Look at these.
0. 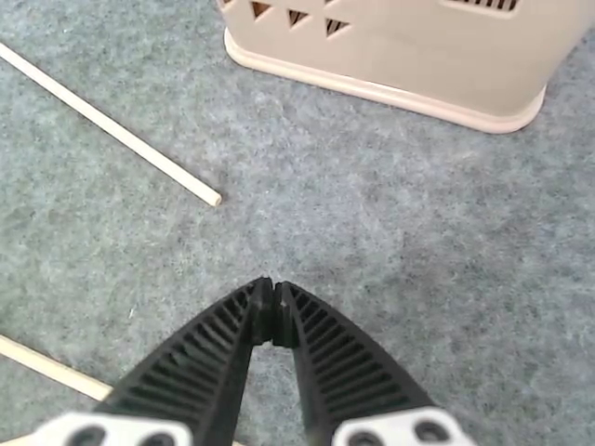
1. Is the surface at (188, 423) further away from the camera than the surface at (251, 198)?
No
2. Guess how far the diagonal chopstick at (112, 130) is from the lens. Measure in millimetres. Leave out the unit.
192
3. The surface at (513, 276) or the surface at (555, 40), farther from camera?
surface at (513, 276)
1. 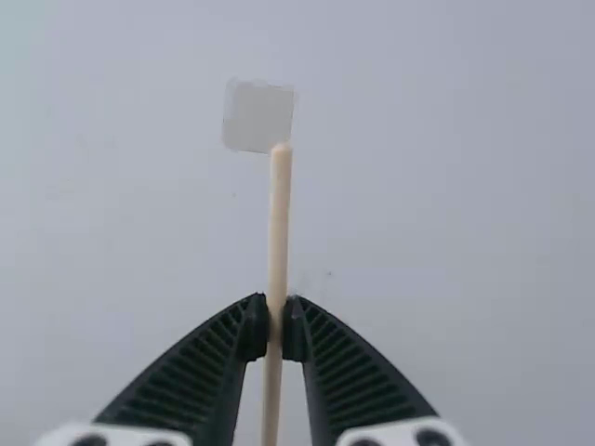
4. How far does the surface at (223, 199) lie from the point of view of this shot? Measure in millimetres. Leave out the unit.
372
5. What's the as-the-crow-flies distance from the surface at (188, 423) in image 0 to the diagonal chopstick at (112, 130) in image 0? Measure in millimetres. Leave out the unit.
158
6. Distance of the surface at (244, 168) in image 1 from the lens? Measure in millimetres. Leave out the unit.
367
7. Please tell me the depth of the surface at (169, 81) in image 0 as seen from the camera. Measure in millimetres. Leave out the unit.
201
